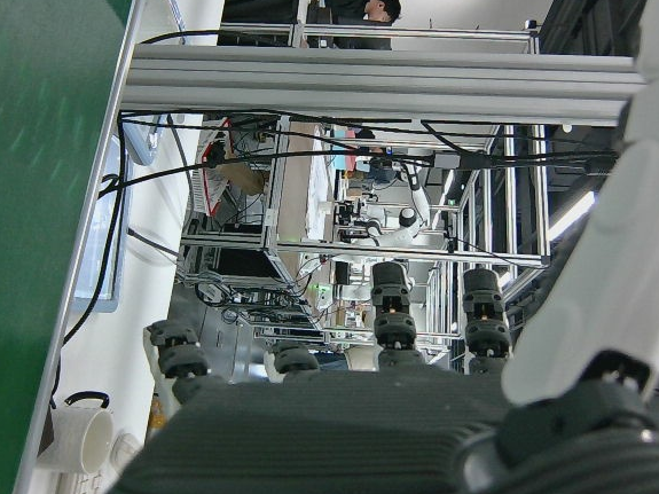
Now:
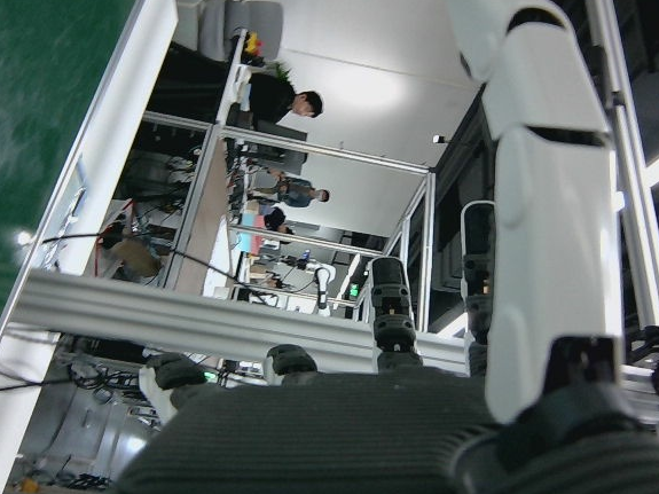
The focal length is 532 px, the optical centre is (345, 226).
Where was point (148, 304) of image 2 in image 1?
[277, 67]
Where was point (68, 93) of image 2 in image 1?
out of view
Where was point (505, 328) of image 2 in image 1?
on the gripper
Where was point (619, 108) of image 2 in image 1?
out of view
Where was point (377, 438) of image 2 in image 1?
on the gripper
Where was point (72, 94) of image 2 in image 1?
out of view
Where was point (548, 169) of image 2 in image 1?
moved
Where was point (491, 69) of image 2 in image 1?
moved
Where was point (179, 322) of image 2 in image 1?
[314, 81]
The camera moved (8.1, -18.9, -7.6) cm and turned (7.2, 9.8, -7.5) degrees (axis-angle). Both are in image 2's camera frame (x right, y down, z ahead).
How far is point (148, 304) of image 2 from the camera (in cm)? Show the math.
Match in image 1: (277, 67)
Lens distortion: small
With the camera's turn undone = (277, 67) rotated by (-7.2, -9.8, 7.5) degrees = (203, 120)
Parallax in y = 120 − 304 = -184 px
Pixels from centre = 120 − 226 = -106 px
Depth = (focal length × move down − pixels from centre × move ahead) / parallax = (532 × (-18.9) − (-106) × (-7.6)) / (-184) = (-10054.8 − 805.6) / (-184) = -10860.4 / (-184) = 59.0 cm
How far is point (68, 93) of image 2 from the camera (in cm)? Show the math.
Match in image 1: out of view, so can't triangulate
Depth ≈ 46.1 cm
